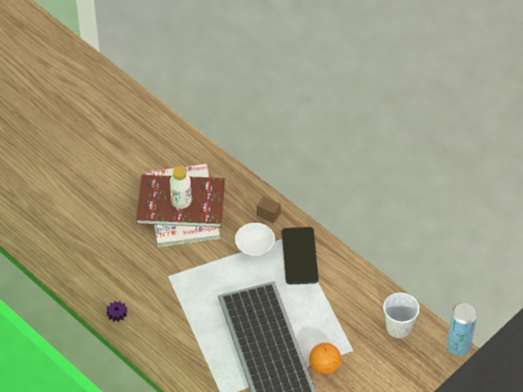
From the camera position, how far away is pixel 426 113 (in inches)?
202.92

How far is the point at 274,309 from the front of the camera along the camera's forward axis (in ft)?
11.69

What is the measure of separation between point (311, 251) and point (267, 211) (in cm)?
13.7

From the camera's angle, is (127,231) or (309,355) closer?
(309,355)

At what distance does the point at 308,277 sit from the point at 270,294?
0.10m

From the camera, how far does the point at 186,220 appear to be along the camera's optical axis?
369.2cm

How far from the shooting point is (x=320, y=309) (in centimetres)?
358.5

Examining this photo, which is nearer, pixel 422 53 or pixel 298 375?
pixel 298 375

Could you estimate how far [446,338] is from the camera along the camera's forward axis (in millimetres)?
3541

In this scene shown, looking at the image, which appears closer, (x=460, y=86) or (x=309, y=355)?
(x=309, y=355)

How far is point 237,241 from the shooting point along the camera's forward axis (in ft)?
12.04

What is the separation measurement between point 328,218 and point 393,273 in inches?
10.68

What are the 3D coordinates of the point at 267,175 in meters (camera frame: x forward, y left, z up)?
(5.004, -0.019, 0.061)

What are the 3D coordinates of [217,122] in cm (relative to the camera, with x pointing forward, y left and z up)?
(513.1, 13.6, 23.1)

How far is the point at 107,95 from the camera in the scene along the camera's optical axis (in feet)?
12.97

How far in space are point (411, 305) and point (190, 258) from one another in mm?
508

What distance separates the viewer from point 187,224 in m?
3.70
